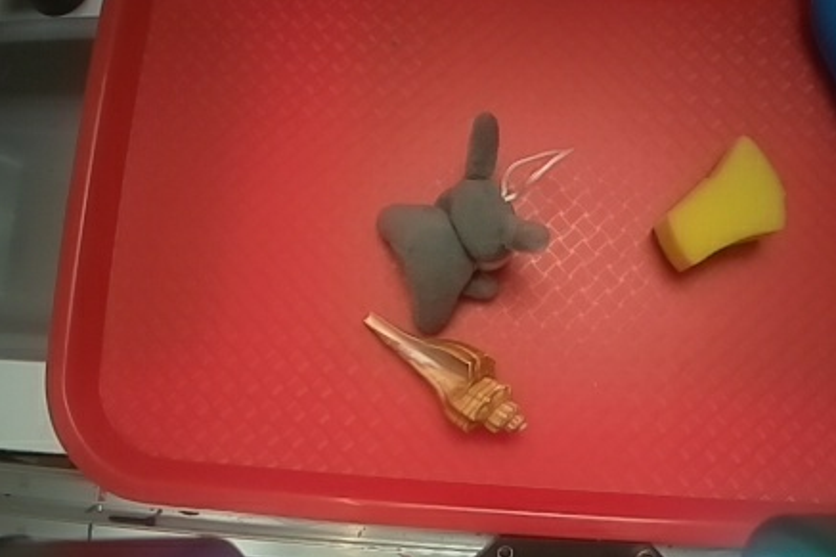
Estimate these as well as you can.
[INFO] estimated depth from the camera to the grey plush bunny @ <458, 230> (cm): 25.9
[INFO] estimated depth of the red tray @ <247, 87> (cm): 30.4
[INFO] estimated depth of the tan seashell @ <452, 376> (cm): 26.8
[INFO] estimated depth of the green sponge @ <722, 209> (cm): 26.6
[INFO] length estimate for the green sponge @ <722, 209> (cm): 6.0
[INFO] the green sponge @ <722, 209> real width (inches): 1.3
